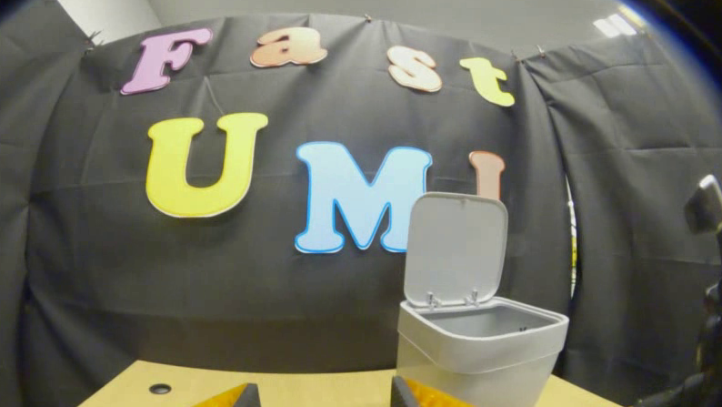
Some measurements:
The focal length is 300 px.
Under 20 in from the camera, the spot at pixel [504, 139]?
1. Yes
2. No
2.
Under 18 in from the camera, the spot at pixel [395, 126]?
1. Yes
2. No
2.
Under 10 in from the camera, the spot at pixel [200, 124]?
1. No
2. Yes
1.
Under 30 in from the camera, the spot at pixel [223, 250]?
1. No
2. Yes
2.
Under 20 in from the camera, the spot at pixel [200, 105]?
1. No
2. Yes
1.
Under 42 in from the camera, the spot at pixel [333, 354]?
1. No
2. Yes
2.
